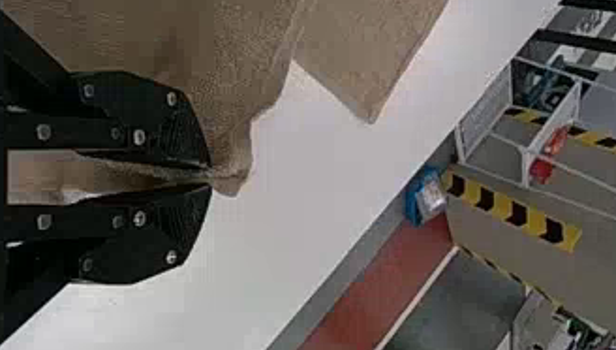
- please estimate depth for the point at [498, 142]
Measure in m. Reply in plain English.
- In camera coordinates, the point at [498, 142] has a depth of 2.343 metres.
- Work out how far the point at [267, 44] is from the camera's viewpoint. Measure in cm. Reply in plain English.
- The point at [267, 44] sits 32.1 centimetres from the camera.
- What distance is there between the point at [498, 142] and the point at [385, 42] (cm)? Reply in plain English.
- The vector from the point at [498, 142] to the point at [385, 42] has a length of 219.2 centimetres.
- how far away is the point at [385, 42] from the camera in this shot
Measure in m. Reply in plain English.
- Relative to the camera, the point at [385, 42] sits at a depth of 0.426 metres.
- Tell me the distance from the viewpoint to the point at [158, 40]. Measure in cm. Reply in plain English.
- The camera sees the point at [158, 40] at a depth of 28.7 centimetres.
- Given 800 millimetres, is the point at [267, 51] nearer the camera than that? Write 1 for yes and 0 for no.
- 1
